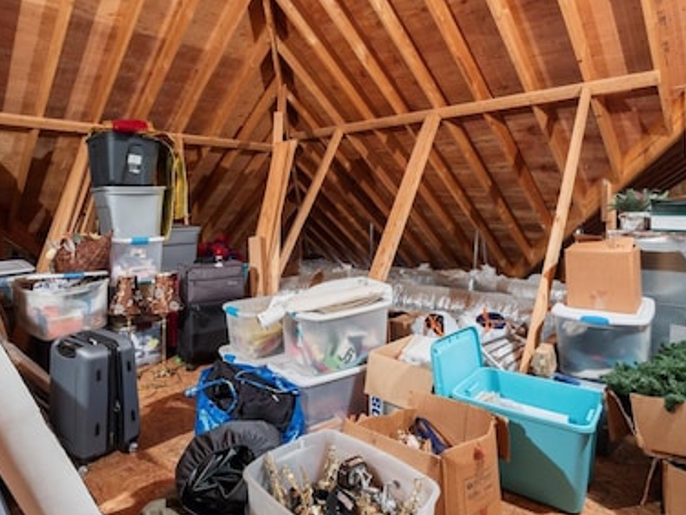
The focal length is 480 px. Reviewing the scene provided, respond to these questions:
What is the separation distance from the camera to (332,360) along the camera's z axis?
271 centimetres

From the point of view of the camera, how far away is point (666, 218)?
111 inches

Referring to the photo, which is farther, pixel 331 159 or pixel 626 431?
pixel 331 159

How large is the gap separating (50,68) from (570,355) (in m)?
4.15

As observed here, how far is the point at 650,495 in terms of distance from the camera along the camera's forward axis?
2287mm

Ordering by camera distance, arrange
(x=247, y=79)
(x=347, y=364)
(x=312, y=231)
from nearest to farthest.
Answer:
(x=347, y=364)
(x=247, y=79)
(x=312, y=231)

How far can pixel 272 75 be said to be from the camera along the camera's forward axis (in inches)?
187

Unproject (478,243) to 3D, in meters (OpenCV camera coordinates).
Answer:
(1.47, -0.18, 5.20)

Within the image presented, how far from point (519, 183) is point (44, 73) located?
4.02 m

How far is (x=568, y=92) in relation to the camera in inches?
127

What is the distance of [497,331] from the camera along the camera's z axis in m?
3.41

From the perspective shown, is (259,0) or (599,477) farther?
(259,0)

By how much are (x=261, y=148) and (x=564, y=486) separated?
4.33m

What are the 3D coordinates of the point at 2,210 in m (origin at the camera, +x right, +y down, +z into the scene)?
(-3.43, -0.49, 4.76)

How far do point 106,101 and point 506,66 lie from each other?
3378 mm

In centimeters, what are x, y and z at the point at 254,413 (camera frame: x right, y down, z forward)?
(-42, 73, 236)

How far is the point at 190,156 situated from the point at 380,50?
7.99 ft

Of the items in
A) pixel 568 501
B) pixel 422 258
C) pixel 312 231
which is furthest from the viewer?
pixel 312 231

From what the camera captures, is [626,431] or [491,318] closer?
[626,431]

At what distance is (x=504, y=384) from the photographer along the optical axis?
247 cm

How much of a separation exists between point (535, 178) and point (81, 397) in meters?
3.72

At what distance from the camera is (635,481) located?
7.92 ft

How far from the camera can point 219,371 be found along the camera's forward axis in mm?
2658
